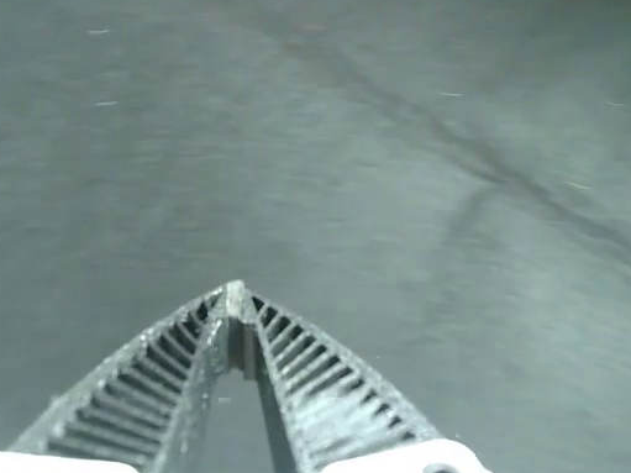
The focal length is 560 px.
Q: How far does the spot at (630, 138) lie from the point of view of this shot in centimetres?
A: The spot at (630, 138) is at a depth of 21.1 centimeters.
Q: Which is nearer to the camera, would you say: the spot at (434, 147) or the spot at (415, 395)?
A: Between the spot at (434, 147) and the spot at (415, 395), the one more in the foreground is the spot at (415, 395).
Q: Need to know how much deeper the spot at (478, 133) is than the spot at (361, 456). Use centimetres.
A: The depth of the spot at (478, 133) exceeds that of the spot at (361, 456) by 12.5 centimeters.
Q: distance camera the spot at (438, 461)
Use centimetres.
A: The spot at (438, 461) appears at a camera distance of 7.8 centimeters.
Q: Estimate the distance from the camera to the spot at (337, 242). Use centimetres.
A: Seen from the camera, the spot at (337, 242) lies at a depth of 18.9 centimeters.
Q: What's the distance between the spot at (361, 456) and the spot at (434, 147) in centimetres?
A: The real-world distance between the spot at (361, 456) and the spot at (434, 147) is approximately 14.3 centimeters.
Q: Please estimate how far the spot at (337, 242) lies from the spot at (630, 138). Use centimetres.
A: From the spot at (337, 242) to the spot at (630, 138) it is 11.6 centimeters.
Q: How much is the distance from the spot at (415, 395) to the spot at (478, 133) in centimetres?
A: The estimated distance from the spot at (478, 133) to the spot at (415, 395) is 9.7 centimeters.
